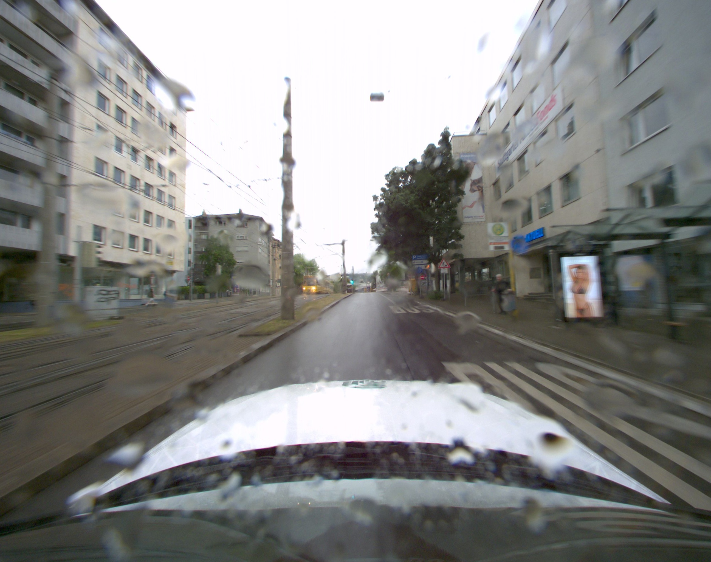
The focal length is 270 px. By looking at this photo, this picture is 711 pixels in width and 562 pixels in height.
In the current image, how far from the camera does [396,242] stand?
20.8 m

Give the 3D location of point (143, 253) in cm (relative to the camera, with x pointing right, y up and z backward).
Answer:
(-2110, 252, -2586)

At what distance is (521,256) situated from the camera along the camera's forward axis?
1856cm

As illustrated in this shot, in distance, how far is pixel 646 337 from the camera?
18.6 ft

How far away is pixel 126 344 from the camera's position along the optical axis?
6.79 m

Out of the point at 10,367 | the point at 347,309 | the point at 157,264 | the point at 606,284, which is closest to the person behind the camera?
the point at 10,367

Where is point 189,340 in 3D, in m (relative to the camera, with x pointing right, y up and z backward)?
(-4.50, -1.59, -6.99)

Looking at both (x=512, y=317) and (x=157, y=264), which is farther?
(x=157, y=264)

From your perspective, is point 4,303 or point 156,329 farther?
point 4,303

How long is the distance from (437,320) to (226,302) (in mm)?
17033

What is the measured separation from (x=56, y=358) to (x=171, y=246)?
94.1 ft

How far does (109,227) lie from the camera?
22423 mm

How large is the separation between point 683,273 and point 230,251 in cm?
5769

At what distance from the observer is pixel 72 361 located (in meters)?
5.28

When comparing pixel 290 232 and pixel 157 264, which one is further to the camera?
pixel 157 264

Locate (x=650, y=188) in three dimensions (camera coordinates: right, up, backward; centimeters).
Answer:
(1156, 355, -1059)

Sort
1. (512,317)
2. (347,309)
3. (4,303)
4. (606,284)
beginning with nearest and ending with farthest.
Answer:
1. (606,284)
2. (512,317)
3. (347,309)
4. (4,303)

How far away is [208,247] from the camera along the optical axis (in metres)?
51.1

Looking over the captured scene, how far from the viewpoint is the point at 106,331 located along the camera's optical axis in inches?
348

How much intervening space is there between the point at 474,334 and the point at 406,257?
25.4 meters

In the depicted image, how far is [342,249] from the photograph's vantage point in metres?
38.1

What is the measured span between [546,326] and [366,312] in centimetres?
732

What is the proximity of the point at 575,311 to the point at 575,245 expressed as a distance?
1.81 m
